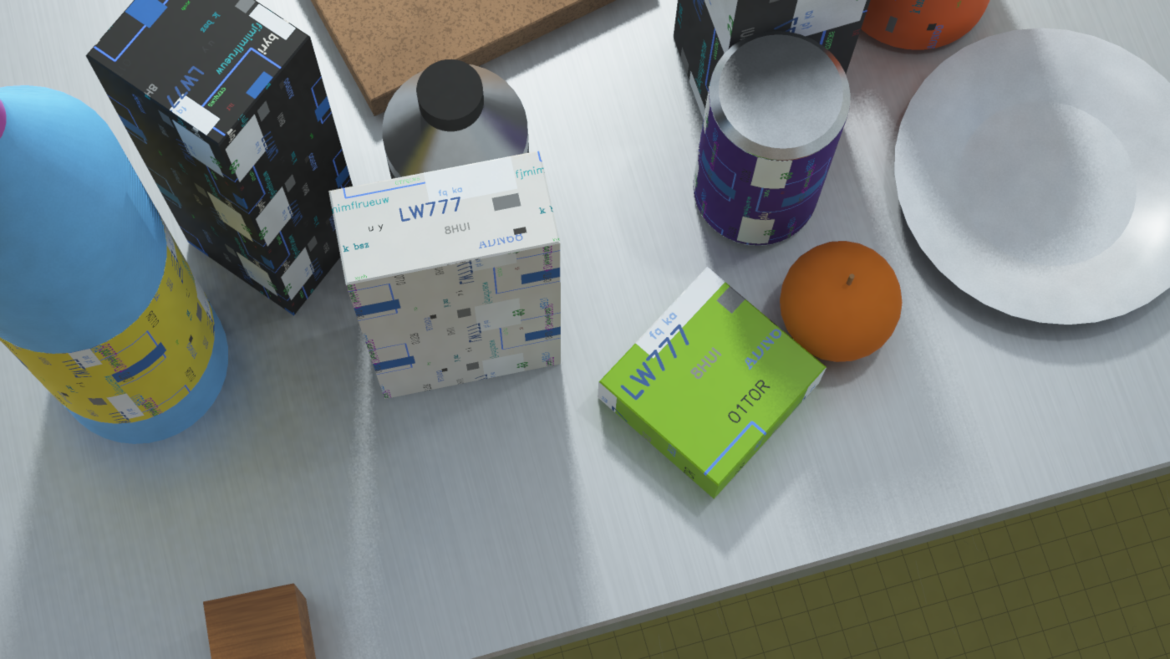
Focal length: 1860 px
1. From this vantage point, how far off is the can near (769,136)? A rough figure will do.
857mm.
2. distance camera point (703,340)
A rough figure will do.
923mm.
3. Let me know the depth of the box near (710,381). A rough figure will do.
916mm.
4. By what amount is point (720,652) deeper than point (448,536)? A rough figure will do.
837mm.
